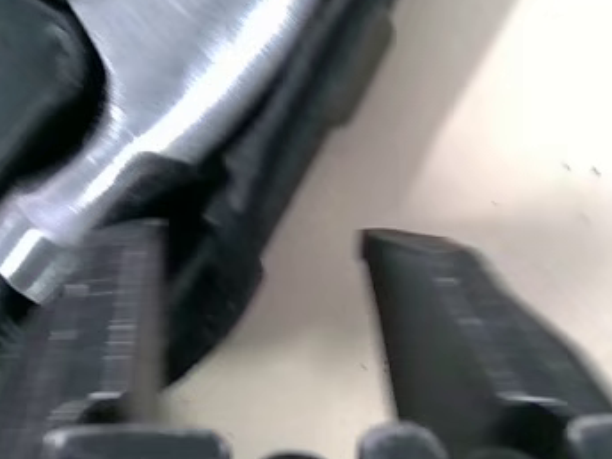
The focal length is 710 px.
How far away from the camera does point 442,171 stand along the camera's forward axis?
113mm

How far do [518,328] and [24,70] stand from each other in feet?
0.268

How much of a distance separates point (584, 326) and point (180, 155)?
6.4cm

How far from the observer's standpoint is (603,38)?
108mm

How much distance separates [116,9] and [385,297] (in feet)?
0.187

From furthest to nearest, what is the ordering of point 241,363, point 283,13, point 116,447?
1. point 241,363
2. point 283,13
3. point 116,447

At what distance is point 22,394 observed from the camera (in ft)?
0.209

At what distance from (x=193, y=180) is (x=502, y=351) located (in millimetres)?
50

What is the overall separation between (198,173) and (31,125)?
30mm

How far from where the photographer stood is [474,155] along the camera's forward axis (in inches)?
4.41

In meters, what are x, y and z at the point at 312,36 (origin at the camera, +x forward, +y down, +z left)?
(0.101, -0.028, -0.001)

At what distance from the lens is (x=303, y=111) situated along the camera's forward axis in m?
0.102

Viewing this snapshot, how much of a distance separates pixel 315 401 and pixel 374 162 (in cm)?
4.0

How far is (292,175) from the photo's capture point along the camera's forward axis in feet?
0.342

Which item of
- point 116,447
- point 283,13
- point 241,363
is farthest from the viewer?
point 241,363

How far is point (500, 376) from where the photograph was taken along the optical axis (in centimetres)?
6.8

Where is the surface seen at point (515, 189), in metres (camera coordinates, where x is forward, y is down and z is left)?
(0.111, -0.006, -0.031)

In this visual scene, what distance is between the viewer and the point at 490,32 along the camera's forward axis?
111 millimetres

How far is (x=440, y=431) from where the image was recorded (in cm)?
7.4

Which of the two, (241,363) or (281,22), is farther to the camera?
(241,363)

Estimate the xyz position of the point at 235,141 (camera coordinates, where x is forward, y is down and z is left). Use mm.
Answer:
(100, -13, 10)

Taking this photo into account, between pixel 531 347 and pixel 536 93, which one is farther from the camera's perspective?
pixel 536 93
